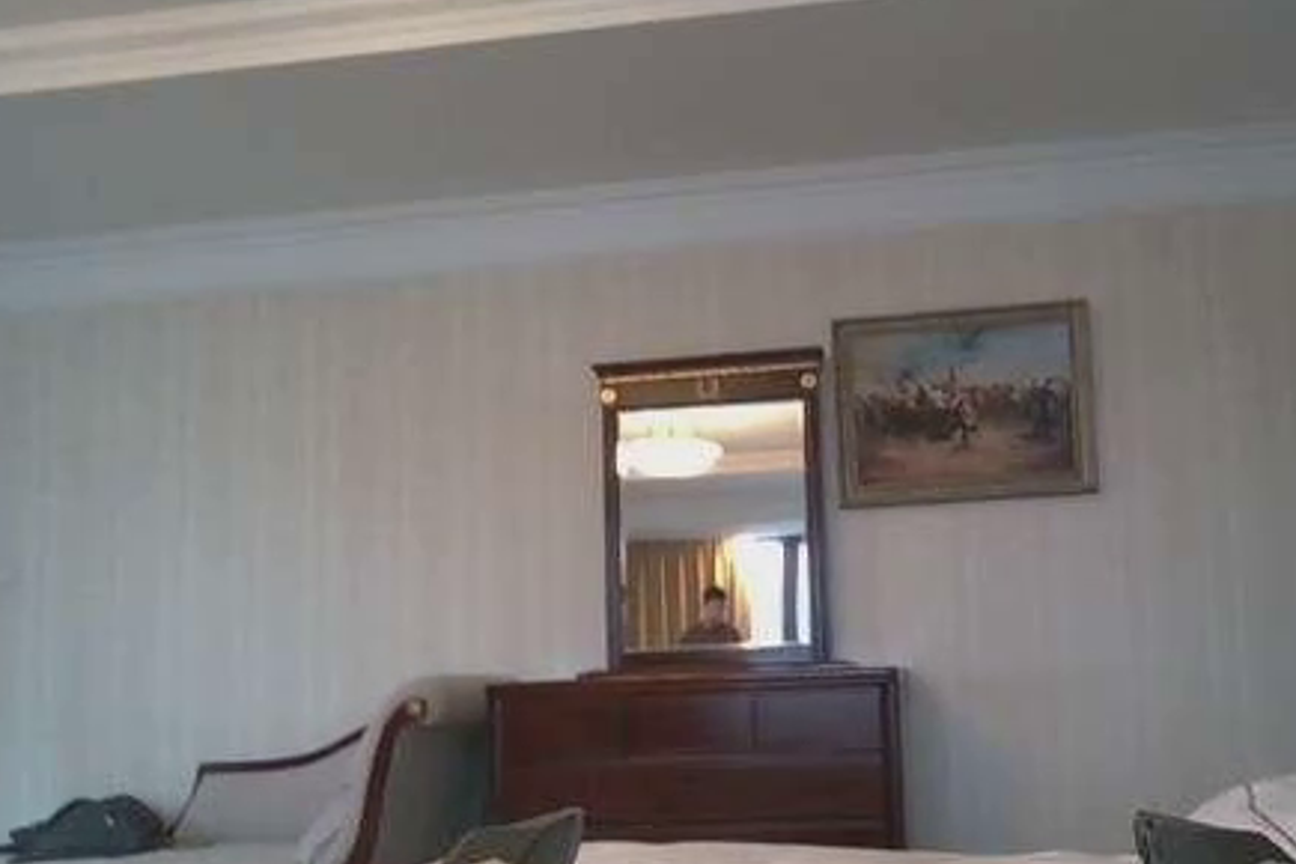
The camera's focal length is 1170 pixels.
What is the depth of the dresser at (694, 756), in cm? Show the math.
Physical size ≈ 110.8 cm
Edges: (493, 756), (901, 756)
Size in the image = 901 - 493 = 408 px
Distance from the camera = focal length · physical size / size in the image = 1170 · 110.8 / 408 = 317.7 cm
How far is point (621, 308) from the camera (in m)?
3.696
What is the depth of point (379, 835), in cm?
295.3
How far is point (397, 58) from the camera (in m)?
2.881
